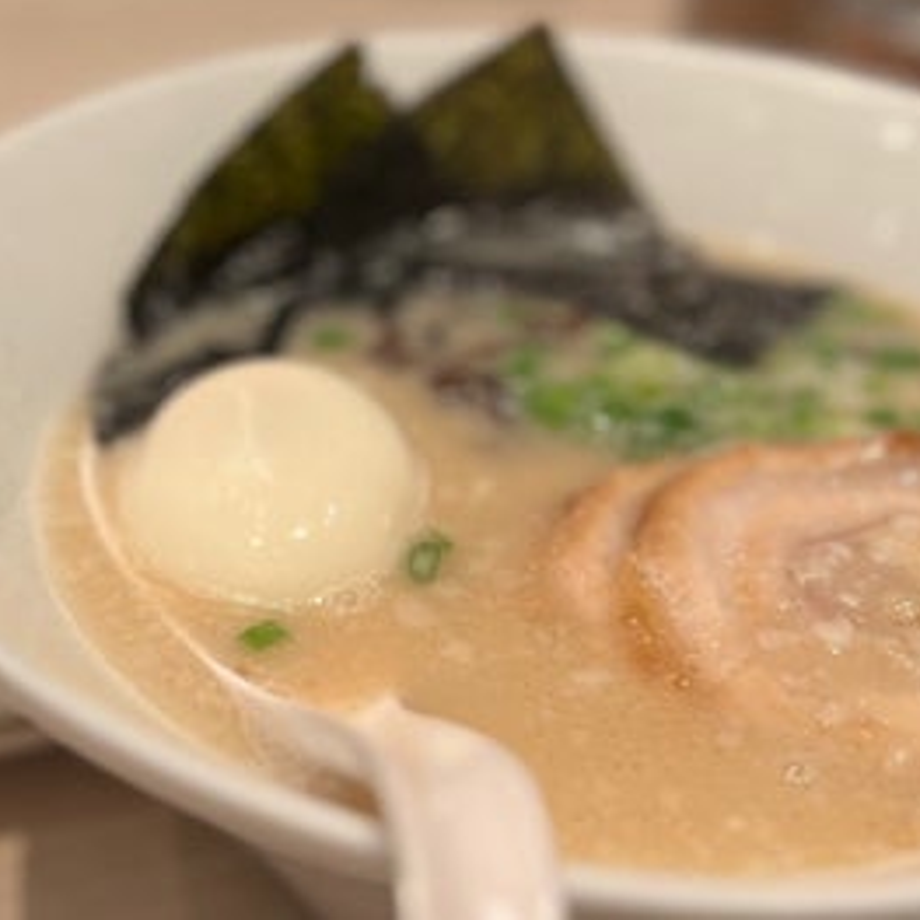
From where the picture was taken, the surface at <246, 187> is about 50 cm away.
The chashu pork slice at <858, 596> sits 44 cm from the camera.
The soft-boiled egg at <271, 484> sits 45 cm from the camera.
